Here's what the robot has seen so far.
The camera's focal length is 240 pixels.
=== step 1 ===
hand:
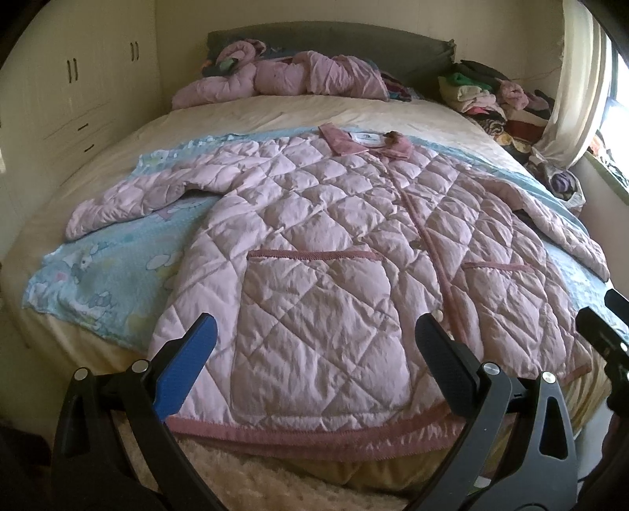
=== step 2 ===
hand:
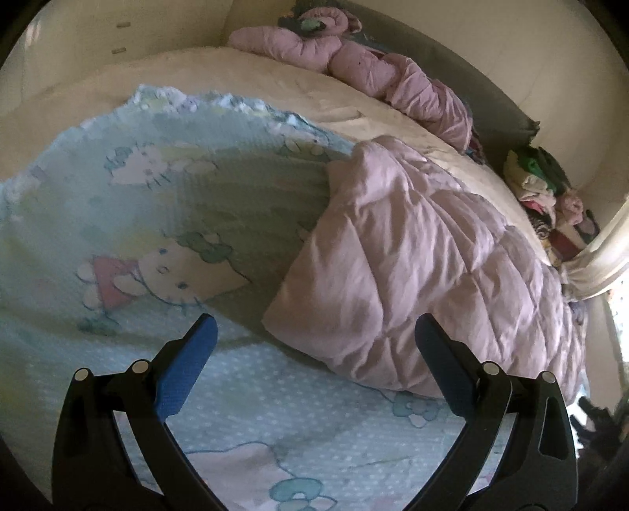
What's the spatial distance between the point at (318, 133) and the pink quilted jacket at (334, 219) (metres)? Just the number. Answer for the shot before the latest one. 0.336
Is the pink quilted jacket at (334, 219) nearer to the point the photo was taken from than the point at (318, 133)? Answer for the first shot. yes
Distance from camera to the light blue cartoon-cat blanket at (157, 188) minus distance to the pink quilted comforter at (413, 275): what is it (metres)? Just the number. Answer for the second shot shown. 0.049
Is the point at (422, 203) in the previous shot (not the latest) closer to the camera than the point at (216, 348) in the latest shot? no
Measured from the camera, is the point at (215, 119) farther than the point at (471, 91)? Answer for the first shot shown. no
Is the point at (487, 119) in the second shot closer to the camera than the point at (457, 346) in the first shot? no
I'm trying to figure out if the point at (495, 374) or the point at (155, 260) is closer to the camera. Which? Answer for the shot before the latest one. point at (495, 374)
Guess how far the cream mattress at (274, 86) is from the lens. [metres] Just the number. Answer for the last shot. 0.546
